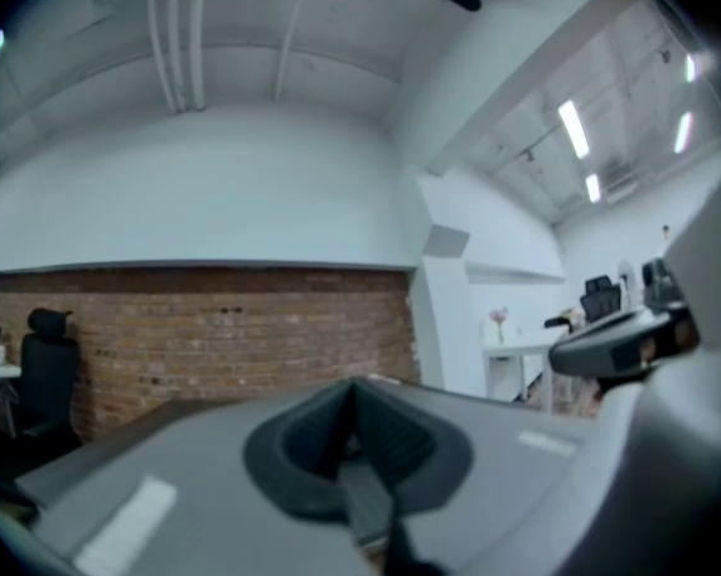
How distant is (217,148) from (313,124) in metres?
0.783

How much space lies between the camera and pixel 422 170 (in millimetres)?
1211

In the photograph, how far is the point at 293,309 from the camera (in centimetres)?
94.1

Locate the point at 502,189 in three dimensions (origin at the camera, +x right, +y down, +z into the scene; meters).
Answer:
(2.320, -1.580, 2.490)

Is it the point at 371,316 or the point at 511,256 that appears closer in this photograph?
the point at 371,316

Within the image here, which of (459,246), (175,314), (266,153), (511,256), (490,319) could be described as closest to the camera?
(175,314)

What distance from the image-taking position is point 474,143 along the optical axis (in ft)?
3.341

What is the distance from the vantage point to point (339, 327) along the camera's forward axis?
3.339 feet

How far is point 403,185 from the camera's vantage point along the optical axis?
1.250 m

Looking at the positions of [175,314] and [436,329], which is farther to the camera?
[436,329]

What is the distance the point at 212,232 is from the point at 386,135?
176.9 cm

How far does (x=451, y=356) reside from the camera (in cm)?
104.3

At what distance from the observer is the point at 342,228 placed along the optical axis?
3.404 ft

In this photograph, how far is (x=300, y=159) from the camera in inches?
41.88

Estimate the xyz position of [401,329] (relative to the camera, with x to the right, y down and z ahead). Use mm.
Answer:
(260, 263, 1174)

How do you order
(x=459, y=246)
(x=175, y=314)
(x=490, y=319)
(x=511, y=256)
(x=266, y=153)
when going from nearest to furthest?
(x=175, y=314), (x=266, y=153), (x=459, y=246), (x=490, y=319), (x=511, y=256)

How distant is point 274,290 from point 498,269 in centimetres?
200.4

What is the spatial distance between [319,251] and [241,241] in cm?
38.9

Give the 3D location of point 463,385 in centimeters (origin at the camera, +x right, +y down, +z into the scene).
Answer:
(63.5, 59.4, 102.2)

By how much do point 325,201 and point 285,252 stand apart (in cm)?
42.2

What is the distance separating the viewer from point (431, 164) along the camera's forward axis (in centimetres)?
119.6

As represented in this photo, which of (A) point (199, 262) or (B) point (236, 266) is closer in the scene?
(A) point (199, 262)

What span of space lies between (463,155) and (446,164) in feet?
0.452
